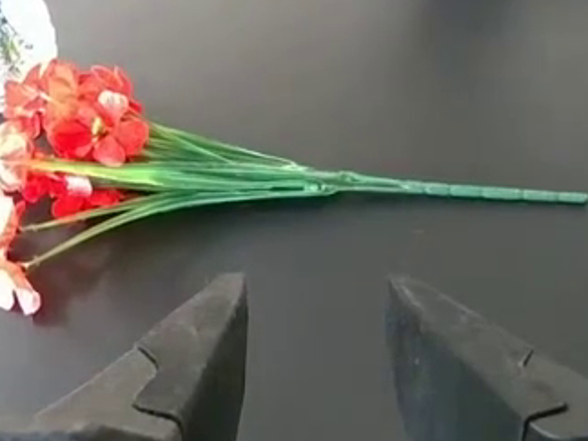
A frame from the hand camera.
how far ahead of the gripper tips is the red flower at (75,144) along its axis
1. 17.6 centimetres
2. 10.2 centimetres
1.
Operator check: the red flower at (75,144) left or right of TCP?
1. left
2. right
1.
